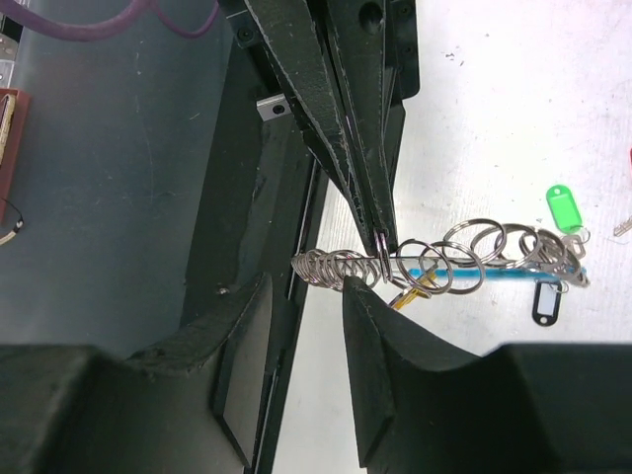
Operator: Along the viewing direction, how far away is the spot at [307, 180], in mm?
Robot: Looks like 455 mm.
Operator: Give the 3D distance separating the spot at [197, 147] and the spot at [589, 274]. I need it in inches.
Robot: That's roughly 18.0 in.
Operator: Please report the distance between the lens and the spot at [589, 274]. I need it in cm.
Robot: 36.8 cm from the camera.
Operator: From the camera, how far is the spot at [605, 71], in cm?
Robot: 38.2 cm.
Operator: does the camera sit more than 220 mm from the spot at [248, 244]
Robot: yes
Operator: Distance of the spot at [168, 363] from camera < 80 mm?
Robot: yes
